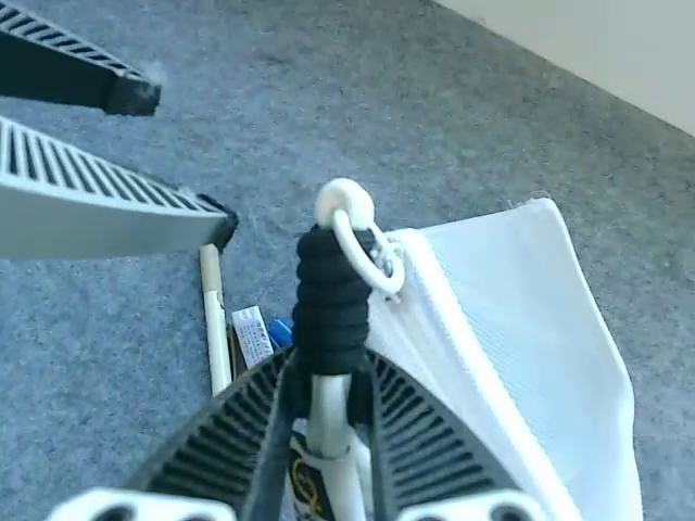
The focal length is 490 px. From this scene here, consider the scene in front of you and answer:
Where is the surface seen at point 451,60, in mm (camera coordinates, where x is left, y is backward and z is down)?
(-86, -461, -189)

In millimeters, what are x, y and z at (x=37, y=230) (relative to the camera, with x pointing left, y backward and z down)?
(67, -102, -6)

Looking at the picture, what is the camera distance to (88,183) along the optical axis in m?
0.110

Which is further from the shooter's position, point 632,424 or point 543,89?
point 543,89

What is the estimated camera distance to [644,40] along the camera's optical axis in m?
0.422

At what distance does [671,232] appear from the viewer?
1.234 feet

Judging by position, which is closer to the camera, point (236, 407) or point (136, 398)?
point (236, 407)

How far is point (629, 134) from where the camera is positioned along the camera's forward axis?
0.436m

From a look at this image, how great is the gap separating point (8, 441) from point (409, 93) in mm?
370

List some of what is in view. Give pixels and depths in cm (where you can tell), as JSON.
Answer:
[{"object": "white ring", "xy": [364, 244]}, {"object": "black ribbed grip", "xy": [327, 299], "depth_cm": 11.3}]

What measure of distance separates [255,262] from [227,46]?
0.222 meters

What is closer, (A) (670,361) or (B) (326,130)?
(A) (670,361)

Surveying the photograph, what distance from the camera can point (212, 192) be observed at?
337 mm

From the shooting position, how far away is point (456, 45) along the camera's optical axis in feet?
1.561

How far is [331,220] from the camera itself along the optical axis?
0.376 ft

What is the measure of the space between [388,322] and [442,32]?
0.416m

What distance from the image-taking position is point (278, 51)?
431 millimetres

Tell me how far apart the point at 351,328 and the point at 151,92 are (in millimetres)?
105
